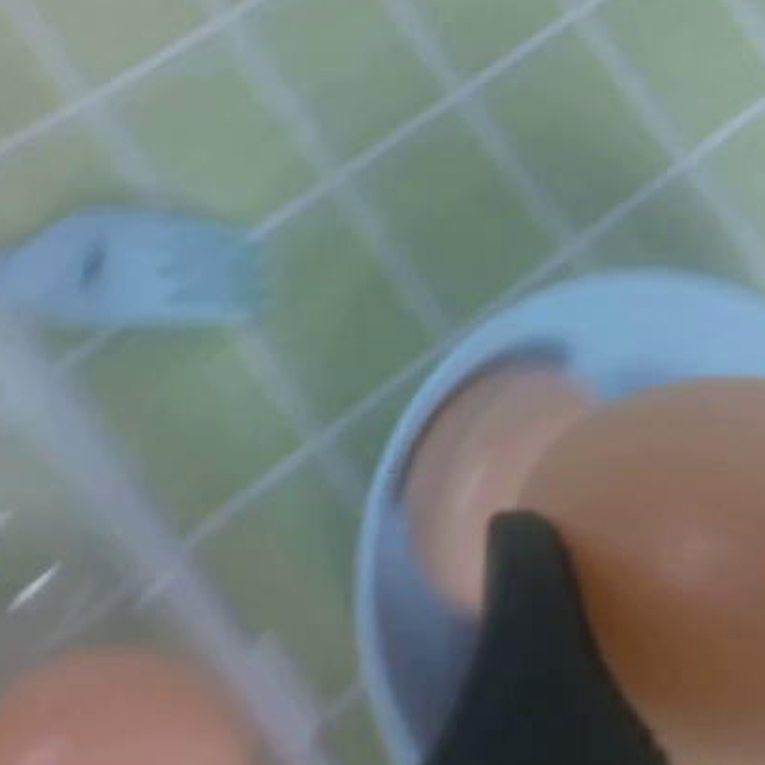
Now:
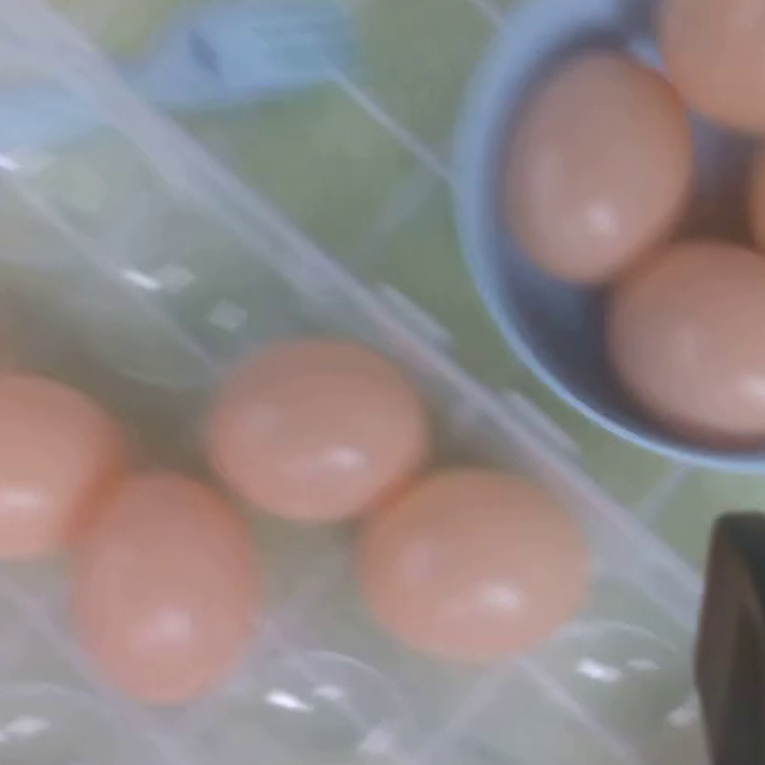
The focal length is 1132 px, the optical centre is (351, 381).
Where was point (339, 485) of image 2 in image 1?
out of view
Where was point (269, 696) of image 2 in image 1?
out of view
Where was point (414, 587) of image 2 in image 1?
out of view
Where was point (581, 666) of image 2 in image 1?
out of view
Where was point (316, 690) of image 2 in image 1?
out of view
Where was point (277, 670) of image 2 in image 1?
out of view
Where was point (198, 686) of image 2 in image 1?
out of view
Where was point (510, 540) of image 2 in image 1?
out of view
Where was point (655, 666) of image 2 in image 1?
out of view
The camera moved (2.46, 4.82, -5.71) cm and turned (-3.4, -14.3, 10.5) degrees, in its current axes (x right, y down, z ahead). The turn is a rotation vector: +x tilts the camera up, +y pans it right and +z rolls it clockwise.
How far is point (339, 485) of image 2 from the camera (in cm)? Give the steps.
Same point in image 1: out of view, so can't triangulate
Depth by eye: about 27.7 cm
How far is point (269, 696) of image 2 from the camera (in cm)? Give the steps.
Same point in image 1: out of view, so can't triangulate
Depth by eye: about 30.3 cm
